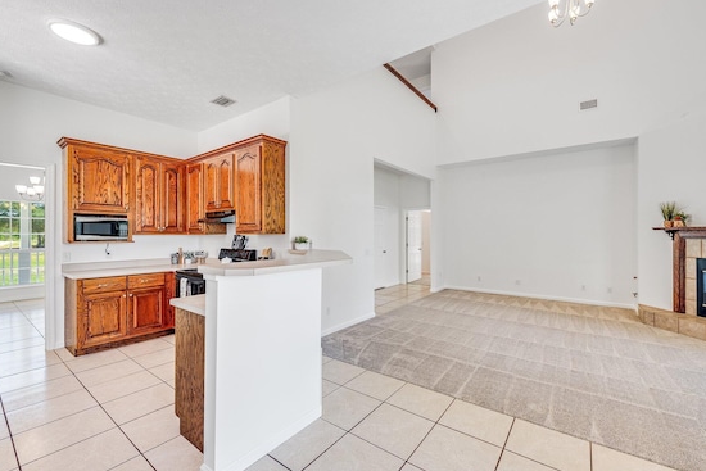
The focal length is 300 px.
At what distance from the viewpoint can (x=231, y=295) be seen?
169 cm

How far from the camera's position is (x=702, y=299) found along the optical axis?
3728mm

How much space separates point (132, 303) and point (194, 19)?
3276 millimetres

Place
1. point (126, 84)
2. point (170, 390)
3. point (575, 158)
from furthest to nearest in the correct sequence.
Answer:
1. point (575, 158)
2. point (126, 84)
3. point (170, 390)

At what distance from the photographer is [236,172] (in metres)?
3.66

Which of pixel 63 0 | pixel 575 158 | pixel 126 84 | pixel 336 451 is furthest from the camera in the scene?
pixel 575 158

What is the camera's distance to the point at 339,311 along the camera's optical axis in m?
4.20

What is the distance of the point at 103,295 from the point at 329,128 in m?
3.40

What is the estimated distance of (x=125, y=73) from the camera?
127 inches

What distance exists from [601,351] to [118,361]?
5.43 metres

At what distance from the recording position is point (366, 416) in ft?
7.19

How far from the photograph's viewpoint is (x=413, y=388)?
2.58 m

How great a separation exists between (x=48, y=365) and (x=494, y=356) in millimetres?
4773

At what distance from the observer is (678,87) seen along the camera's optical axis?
4.21 m

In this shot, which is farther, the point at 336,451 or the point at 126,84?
the point at 126,84

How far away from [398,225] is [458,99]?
3276mm

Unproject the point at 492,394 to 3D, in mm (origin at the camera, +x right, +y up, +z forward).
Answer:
(1198, -1361, 2418)

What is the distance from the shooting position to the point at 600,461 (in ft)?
5.42

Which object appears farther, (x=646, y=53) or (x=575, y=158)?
(x=575, y=158)

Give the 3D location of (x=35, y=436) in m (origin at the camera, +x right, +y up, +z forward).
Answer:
(-2.13, -1.37, 2.12)

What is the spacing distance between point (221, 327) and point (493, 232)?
6356 mm

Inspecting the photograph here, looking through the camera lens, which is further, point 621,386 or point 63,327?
point 63,327

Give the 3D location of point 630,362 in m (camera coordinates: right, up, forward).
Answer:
(2.95, -1.35, 2.91)
